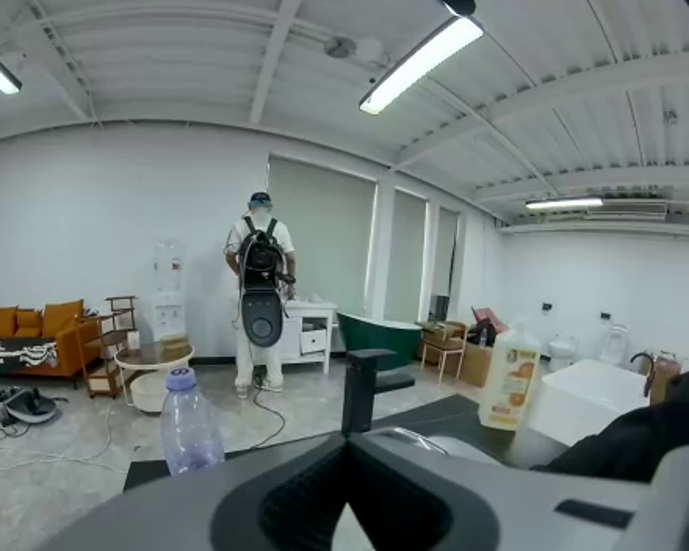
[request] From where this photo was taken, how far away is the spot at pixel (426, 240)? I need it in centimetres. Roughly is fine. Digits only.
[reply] 385
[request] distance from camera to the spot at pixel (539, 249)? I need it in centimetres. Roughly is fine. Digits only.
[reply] 379
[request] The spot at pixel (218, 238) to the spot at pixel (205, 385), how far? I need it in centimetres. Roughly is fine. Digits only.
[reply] 156
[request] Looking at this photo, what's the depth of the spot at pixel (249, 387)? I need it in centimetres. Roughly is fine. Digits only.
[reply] 194
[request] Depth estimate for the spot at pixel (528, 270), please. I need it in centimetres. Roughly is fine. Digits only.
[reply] 394
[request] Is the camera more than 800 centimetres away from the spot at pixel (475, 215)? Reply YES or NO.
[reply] NO
